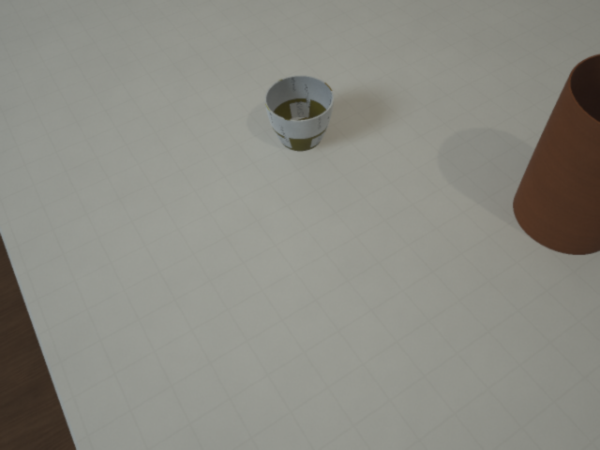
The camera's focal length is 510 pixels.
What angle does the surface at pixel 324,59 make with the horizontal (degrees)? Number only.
0
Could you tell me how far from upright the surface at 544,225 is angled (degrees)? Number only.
2
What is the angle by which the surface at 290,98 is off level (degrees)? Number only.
78
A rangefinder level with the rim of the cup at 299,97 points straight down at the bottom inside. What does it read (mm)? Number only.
34
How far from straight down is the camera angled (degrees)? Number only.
36
